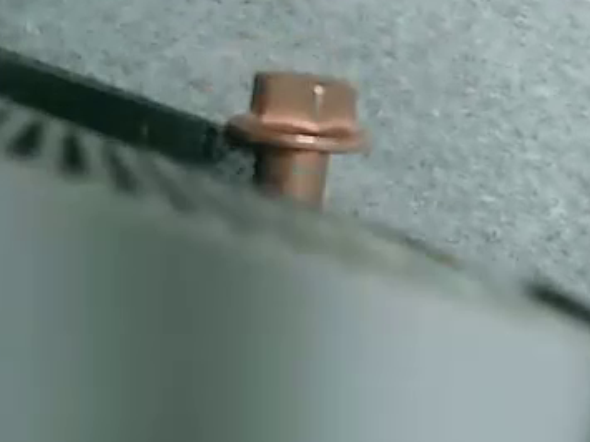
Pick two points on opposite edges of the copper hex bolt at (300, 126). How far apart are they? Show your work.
True span: about 1.8 cm
Opposite edges: (280, 193), (315, 77)
Span in the image = sqrt((315 - 280)^2 + (193 - 77)^2) = 121 px
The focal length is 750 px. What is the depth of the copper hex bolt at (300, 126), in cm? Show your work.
Depth = focal length * true span / span in the image = 750 * 1.8 / 121 = 11.2 cm
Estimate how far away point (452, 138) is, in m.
0.335
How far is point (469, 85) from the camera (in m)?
0.369
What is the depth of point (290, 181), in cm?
10.8
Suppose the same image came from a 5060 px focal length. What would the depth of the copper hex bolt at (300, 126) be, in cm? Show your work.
Depth = focal length * true span / span in the image = 5060 * 1.8 / 121 = 75.3 cm
